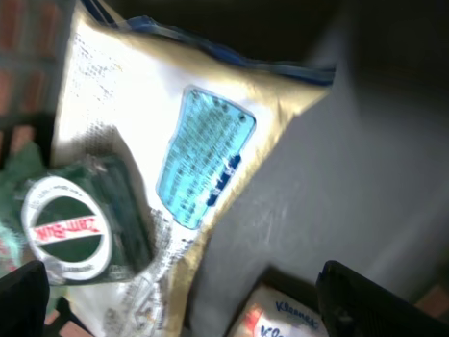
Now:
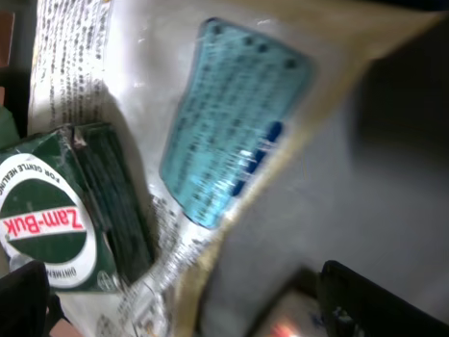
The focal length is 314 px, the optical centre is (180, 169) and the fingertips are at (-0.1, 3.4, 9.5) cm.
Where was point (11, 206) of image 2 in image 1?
[42, 217]
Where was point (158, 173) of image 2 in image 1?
[155, 190]
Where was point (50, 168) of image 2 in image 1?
[76, 188]
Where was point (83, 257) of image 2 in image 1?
[99, 255]
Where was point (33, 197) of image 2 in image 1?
[60, 210]
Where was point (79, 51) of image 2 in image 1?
[99, 104]
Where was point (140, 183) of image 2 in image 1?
[142, 199]
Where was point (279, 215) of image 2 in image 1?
[249, 223]
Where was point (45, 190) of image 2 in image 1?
[71, 204]
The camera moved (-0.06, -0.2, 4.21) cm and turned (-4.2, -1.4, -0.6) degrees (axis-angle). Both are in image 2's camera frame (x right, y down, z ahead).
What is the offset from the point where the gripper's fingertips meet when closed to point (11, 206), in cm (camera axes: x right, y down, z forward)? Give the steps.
Match in image 1: (42, 217)
Lens distortion: small
With the camera's turn undone = (42, 217) rotated by (4.2, 1.4, 0.6) degrees = (52, 192)
Shift in x = 52 - 11 = 41 px
Pixels from centre = 52 - 180 = -128 px
Depth = (focal length × move right - pixels from centre × move ahead) / shift = (314 × (-0.06) - (-128) × 4.21) / 41 = (-18.84 - (-538.88)) / 41 = 520.04 / 41 = 12.7 cm
Right of the camera = (x - centre x) × depth / focal length = (11 - 180) × 12.7 / 314 = -6.8 cm
Down from the camera = (y - centre y) × depth / focal length = (206 - 169) × 12.7 / 314 = 1.5 cm
Offset = (right, down, depth) - fingertips = (-6.8, 1.5, 12.7) - (-0.1, 3.4, 9.5) = (-6.7, -1.9, 3.2) cm
Between the fingers? no
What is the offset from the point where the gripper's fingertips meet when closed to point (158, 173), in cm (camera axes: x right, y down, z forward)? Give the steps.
Match in image 1: (155, 190)
Lens distortion: small
With the camera's turn undone = (155, 190) rotated by (4.2, 1.4, 0.6) degrees = (163, 167)
Shift in y = 167 - 173 = -6 px, too small to triangulate
Depth by eye ≈ 12.3 cm
Right of the camera = (x - centre x) × depth / focal length = (158 - 180) × 12.3 / 314 = -0.9 cm
Down from the camera = (y - centre y) × depth / focal length = (173 - 169) × 12.3 / 314 = 0.2 cm
Offset = (right, down, depth) - fingertips = (-0.9, 0.2, 12.3) - (-0.1, 3.4, 9.5) = (-0.8, -3.2, 2.8) cm
Between the fingers? no
